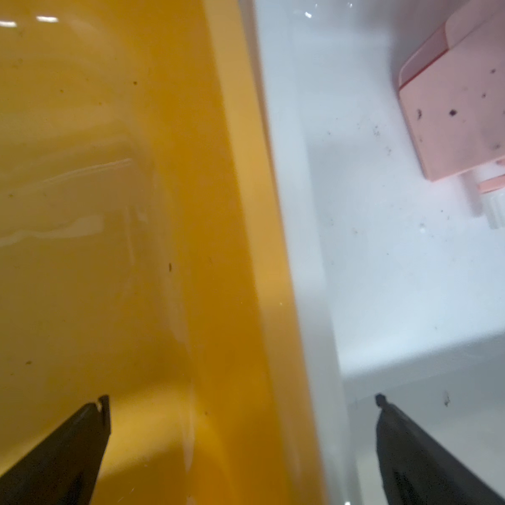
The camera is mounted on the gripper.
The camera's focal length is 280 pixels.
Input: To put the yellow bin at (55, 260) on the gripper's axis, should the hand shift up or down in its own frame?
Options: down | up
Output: up
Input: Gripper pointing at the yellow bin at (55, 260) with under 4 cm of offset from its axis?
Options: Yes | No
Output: No
